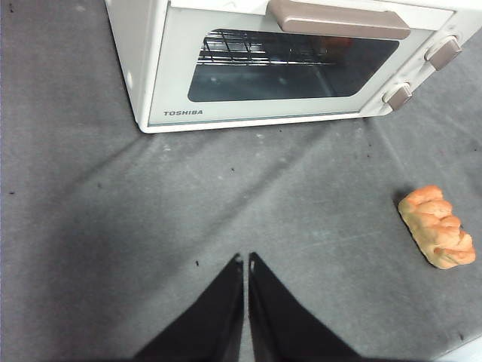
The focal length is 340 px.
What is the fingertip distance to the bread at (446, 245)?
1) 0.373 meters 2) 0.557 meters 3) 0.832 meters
1)
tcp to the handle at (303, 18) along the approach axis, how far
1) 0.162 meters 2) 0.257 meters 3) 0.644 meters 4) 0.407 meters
1)
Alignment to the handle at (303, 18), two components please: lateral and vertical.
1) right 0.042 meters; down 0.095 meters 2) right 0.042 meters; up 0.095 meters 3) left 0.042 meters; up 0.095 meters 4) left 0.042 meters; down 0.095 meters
2)
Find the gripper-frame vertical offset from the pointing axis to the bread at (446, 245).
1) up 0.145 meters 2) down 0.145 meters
2)
